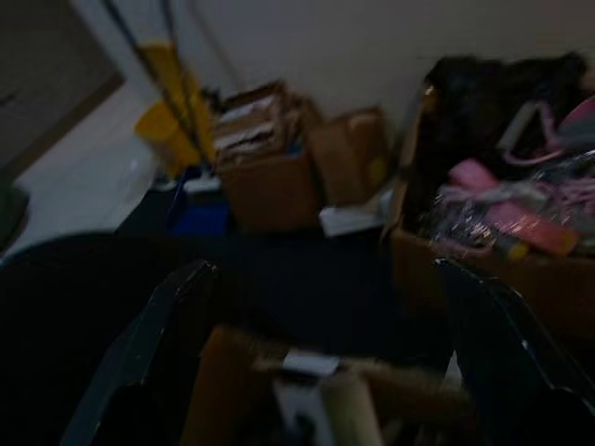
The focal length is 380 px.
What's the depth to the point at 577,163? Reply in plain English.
I'd say 0.64 meters.
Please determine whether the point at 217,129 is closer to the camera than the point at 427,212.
no
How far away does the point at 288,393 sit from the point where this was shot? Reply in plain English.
0.39 meters from the camera.
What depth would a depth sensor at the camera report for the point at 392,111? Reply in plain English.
That's 1.02 meters.
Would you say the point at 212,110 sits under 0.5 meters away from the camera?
no
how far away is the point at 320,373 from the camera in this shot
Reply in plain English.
Around 0.36 meters.
